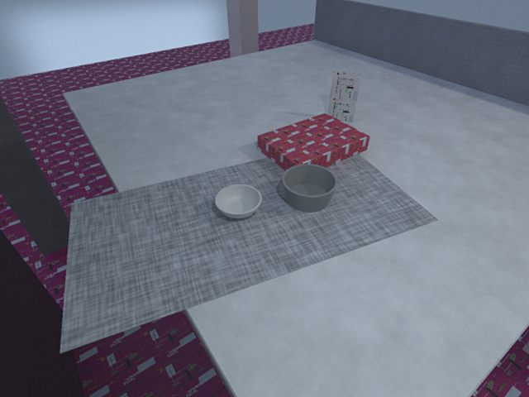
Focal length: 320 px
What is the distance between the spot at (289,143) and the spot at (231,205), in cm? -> 20.0 cm
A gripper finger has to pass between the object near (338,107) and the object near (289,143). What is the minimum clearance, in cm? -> 4.1 cm
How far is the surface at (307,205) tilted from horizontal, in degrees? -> 77°
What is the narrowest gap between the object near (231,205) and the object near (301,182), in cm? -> 4.3 cm
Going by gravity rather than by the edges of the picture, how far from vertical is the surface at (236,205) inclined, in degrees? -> 88°
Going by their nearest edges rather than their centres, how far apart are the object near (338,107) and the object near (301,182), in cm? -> 28.7 cm
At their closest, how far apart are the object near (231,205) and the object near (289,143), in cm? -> 10.0 cm
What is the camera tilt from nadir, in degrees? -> 50°
